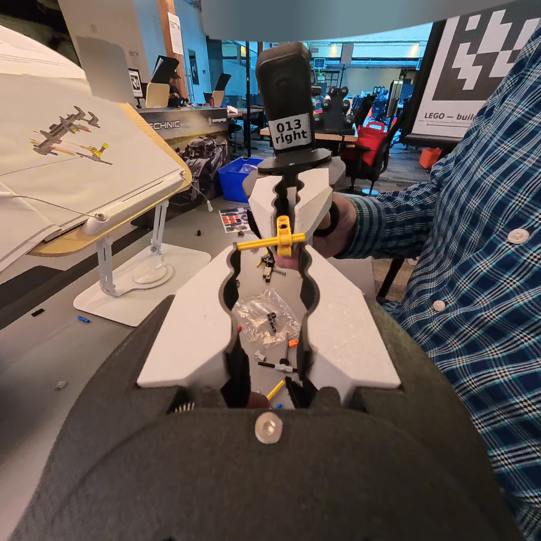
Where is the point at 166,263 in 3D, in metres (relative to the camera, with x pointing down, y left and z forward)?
(-0.016, 0.225, 0.493)

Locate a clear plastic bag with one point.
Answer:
(265, 317)

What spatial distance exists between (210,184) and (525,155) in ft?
2.438

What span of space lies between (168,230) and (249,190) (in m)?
0.500

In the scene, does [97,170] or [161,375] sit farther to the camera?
[97,170]

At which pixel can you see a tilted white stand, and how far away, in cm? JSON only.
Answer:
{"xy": [140, 286], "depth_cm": 42.5}

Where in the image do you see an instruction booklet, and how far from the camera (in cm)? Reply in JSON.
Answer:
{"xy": [73, 152], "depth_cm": 29.8}

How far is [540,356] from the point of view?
0.454 feet

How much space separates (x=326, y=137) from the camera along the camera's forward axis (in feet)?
5.579

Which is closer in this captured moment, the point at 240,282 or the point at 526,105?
the point at 526,105

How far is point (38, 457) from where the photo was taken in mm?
232

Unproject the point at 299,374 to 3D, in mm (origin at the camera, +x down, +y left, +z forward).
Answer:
(140, -39, 304)

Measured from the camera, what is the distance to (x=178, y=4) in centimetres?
486.9

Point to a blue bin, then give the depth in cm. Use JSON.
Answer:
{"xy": [234, 178], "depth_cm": 73.5}

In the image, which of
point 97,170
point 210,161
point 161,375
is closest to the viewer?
point 161,375

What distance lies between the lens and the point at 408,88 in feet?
14.303

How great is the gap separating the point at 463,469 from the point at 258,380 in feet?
0.920

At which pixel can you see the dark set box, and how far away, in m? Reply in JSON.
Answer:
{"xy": [193, 143], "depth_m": 0.651}

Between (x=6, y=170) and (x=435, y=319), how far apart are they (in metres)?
0.460

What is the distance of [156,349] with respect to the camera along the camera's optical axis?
0.071 meters

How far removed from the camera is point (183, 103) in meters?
3.083

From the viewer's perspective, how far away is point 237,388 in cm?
27.7
